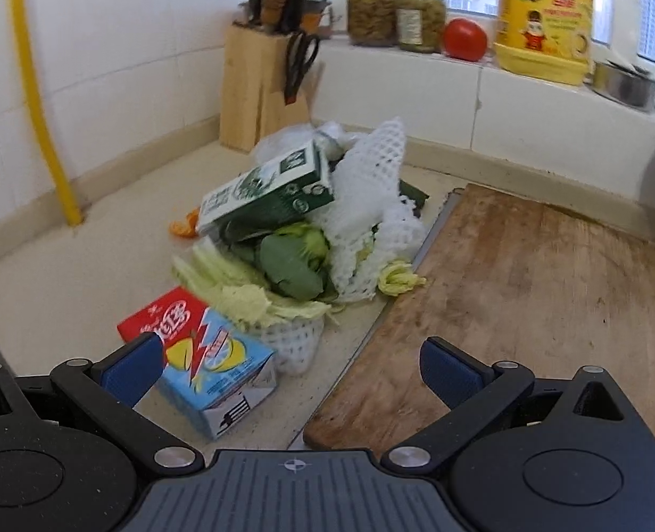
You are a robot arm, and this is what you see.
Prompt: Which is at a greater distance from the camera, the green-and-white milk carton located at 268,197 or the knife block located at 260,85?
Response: knife block

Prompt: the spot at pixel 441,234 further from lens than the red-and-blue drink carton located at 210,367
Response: yes

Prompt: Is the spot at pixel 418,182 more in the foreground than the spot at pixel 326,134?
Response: no

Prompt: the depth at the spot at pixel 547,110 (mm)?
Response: 459

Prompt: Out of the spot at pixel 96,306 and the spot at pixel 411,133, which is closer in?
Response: spot at pixel 96,306

